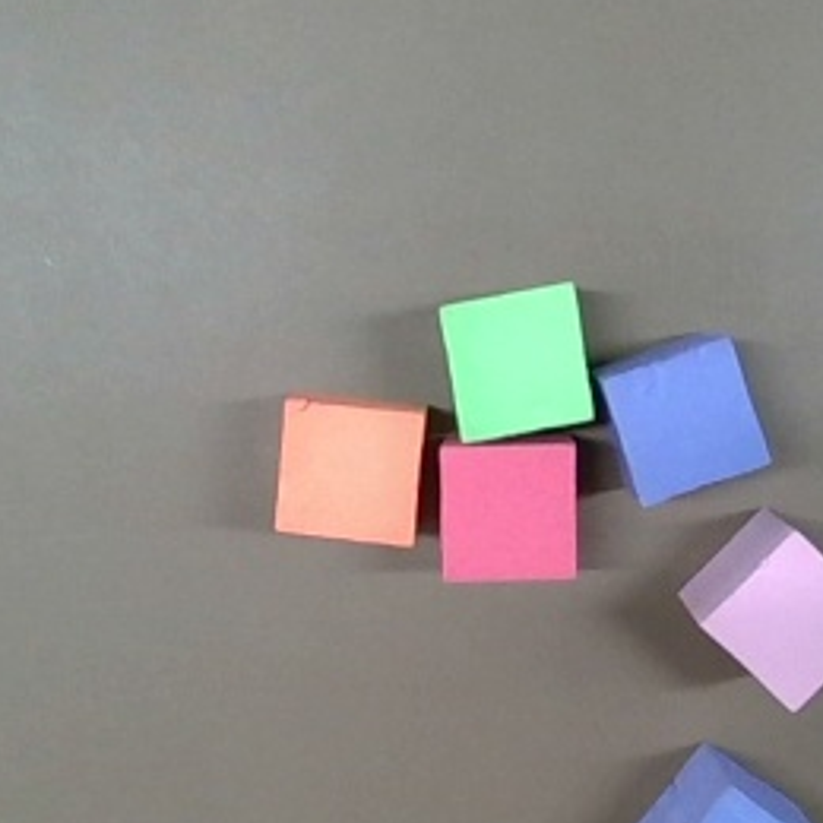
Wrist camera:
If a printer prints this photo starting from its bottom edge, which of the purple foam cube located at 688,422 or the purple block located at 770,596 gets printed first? the purple block
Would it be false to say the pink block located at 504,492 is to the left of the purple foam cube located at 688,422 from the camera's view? no
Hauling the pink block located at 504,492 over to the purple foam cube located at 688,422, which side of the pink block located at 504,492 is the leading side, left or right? right
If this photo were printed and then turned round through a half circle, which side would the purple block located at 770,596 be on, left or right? left
